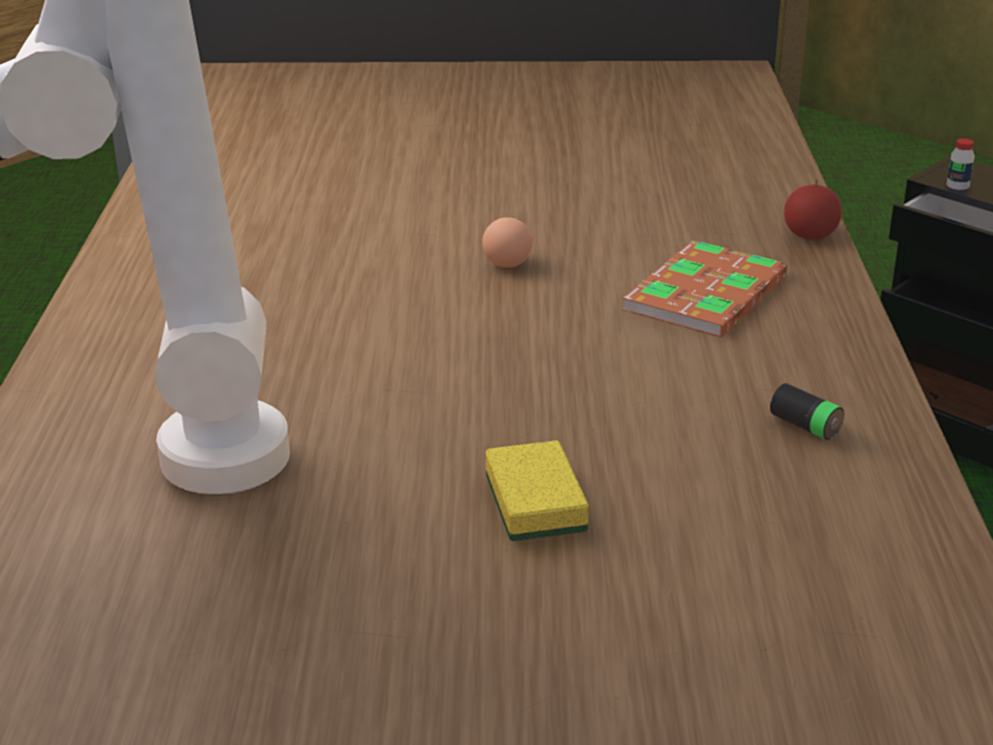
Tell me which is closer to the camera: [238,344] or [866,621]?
[866,621]

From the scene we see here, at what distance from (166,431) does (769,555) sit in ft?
1.77

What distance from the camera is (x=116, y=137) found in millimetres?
2554

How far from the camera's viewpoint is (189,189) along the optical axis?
3.860 feet

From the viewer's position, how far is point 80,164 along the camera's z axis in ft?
14.30

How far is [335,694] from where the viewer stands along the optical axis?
1077 millimetres

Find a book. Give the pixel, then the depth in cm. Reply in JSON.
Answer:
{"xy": [705, 288], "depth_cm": 160.1}

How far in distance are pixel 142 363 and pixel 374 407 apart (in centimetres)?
25.9

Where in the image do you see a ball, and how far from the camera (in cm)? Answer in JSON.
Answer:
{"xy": [507, 242], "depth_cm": 164.5}

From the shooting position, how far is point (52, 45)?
1.13 metres

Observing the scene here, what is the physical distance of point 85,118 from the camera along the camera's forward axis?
1.15 meters

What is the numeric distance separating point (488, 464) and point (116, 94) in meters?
0.44

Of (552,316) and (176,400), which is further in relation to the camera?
(552,316)

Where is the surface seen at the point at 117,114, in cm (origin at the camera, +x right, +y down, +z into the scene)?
(-29.8, -20.3, 116.4)

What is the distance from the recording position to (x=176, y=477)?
1.30m

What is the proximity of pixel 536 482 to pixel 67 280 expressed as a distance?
2.242 ft

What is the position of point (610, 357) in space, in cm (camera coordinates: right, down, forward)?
(11.6, -1.5, 150.3)

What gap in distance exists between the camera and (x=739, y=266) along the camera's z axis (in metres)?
1.65

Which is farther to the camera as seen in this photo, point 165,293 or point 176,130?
point 165,293
